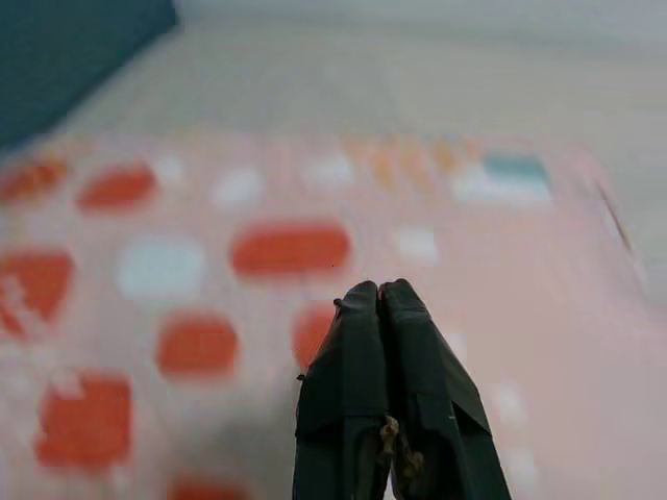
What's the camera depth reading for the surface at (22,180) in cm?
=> 34.6 centimetres.
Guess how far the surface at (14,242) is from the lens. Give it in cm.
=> 30.2 centimetres.
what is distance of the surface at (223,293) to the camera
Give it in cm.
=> 25.5 centimetres.
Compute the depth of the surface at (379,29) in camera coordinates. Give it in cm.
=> 84.0 centimetres.
